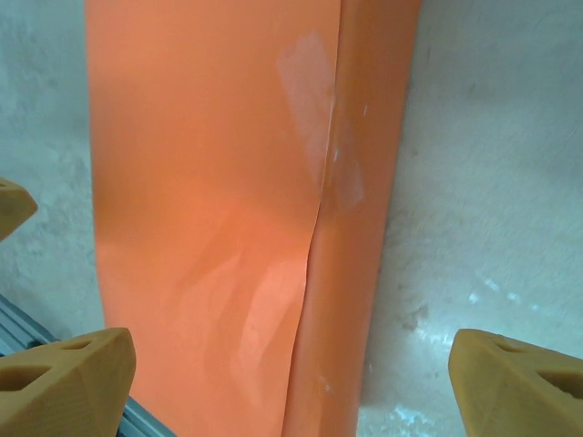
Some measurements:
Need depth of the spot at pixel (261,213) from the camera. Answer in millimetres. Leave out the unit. 133
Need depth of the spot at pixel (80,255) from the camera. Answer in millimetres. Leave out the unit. 370
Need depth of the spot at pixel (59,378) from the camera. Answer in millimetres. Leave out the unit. 67
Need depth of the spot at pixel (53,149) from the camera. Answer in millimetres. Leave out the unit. 367
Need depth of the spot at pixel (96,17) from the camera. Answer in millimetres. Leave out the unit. 174
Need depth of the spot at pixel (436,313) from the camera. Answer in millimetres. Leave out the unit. 174
